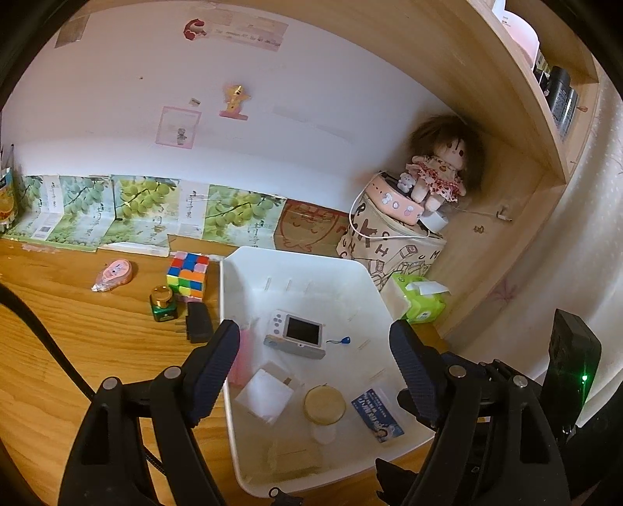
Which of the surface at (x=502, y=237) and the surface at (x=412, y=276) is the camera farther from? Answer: The surface at (x=412, y=276)
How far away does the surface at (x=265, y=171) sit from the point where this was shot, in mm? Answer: 427 millimeters
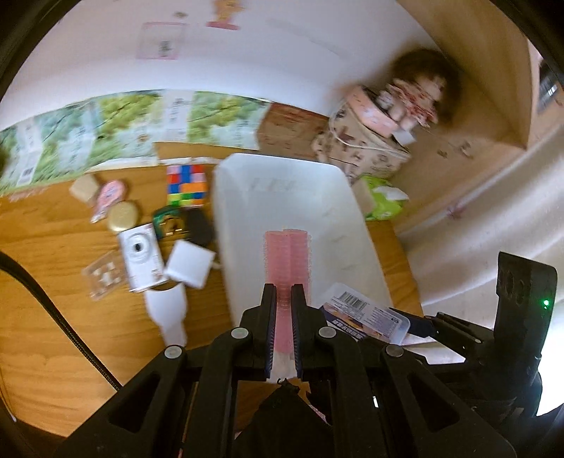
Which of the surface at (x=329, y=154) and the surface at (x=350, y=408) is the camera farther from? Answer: The surface at (x=329, y=154)
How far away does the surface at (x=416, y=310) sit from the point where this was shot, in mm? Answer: 479 millimeters
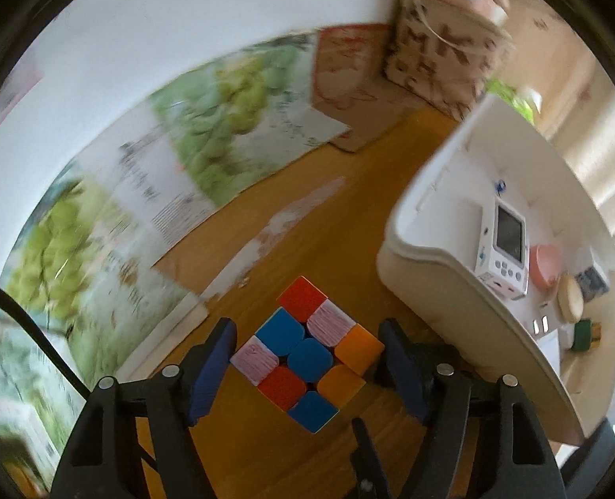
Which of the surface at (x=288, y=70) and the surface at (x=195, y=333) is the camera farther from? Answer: The surface at (x=288, y=70)
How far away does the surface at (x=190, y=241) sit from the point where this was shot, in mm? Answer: 184 millimeters
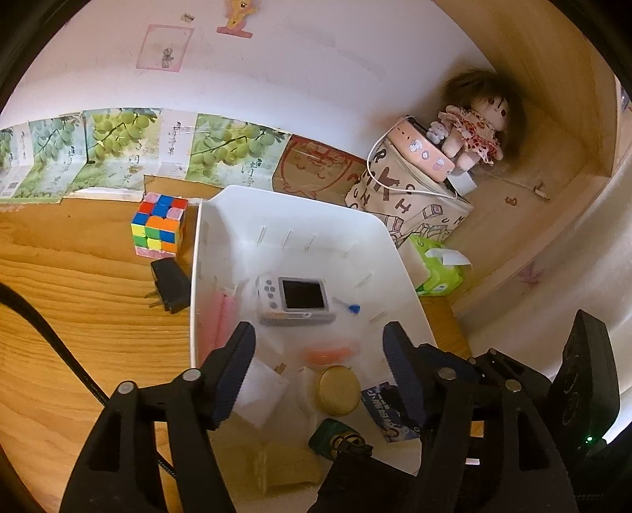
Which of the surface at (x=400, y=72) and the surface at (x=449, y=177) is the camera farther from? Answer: The surface at (x=449, y=177)
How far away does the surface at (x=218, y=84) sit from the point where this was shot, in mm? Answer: 257 millimeters
